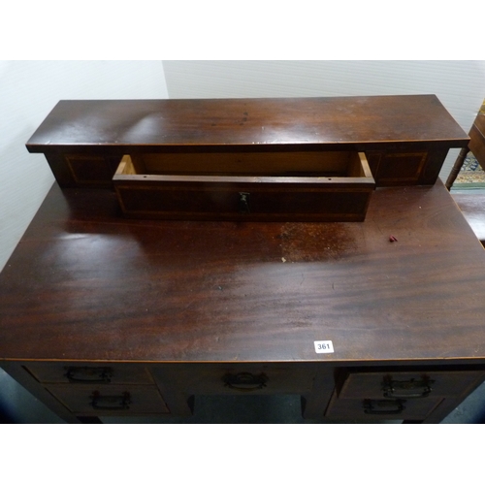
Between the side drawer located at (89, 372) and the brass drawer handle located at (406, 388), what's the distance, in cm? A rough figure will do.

They're about 61 cm apart.

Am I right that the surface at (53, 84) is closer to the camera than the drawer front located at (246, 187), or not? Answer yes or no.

No

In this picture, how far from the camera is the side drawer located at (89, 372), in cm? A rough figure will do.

I'd say 81 cm.

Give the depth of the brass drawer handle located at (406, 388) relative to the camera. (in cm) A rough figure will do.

82 cm or so.

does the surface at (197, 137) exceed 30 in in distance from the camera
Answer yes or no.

Yes

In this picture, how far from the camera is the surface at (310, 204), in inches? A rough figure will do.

Somewhere near 37 in.

